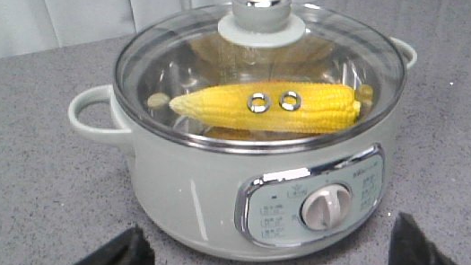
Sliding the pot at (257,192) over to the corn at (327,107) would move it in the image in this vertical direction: up.
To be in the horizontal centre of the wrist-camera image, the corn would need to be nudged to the left.
